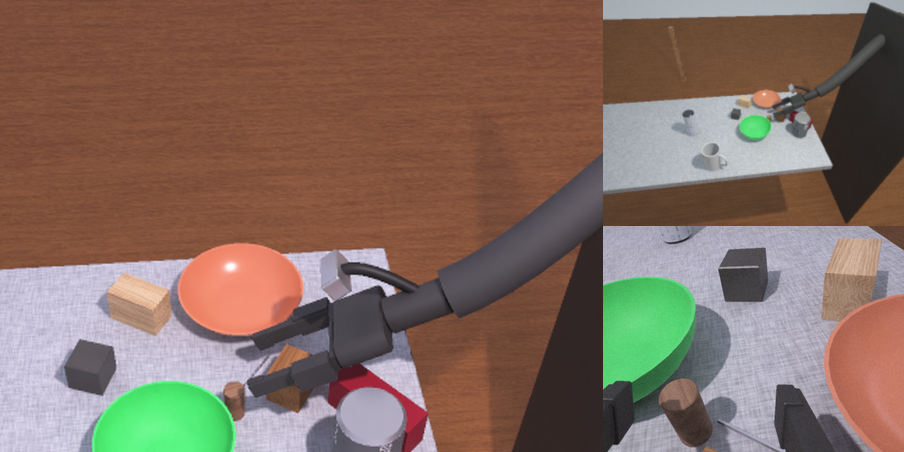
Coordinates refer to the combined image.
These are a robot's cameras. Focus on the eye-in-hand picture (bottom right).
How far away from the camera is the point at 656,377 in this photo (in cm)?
17.6

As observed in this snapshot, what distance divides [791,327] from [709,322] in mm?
86

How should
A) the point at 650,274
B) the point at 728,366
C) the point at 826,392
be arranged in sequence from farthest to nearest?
the point at 650,274 > the point at 728,366 > the point at 826,392

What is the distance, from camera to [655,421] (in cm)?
19.9

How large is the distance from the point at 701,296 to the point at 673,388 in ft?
0.587

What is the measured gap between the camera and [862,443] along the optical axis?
0.174 m

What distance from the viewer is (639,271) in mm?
394

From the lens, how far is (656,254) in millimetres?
433

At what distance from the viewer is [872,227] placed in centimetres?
214.9

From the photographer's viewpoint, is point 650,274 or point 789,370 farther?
point 650,274

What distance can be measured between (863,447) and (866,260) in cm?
15.2

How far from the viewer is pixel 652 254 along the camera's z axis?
17.12 inches

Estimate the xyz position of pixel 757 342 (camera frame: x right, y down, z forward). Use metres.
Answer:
(0.003, 0.004, 0.251)

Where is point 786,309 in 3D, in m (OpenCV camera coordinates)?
(0.033, -0.030, 0.284)

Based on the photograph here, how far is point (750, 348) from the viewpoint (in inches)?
9.70

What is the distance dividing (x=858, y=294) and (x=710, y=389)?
0.484 feet
